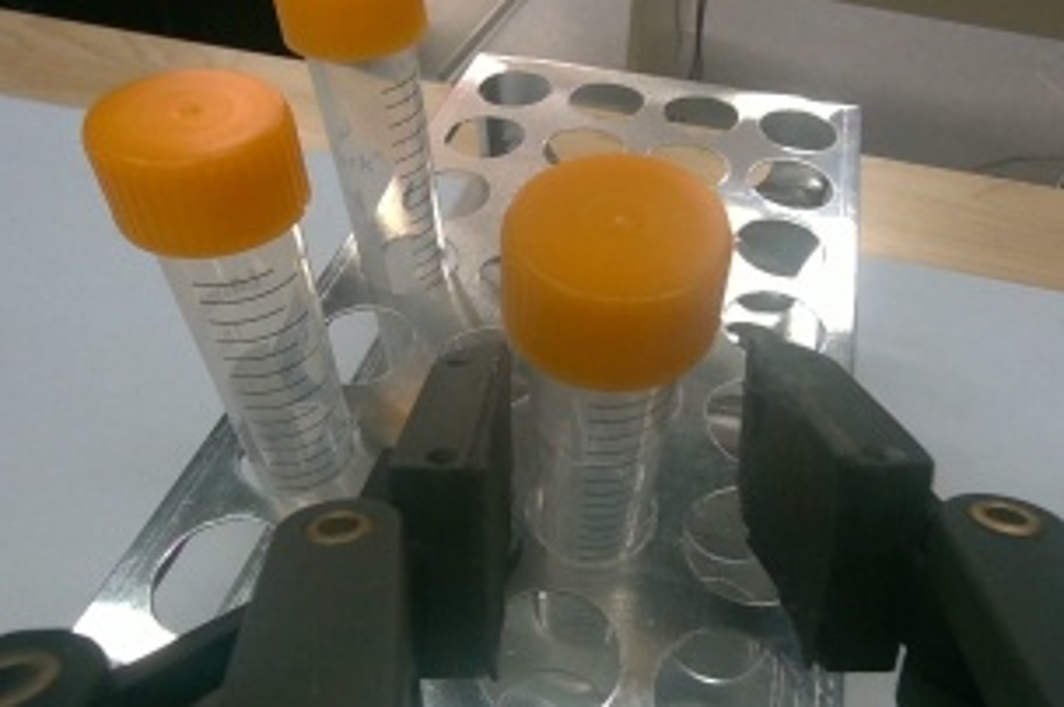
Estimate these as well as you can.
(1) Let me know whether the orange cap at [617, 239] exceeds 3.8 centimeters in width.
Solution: No.
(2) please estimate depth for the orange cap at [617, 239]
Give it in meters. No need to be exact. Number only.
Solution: 0.07
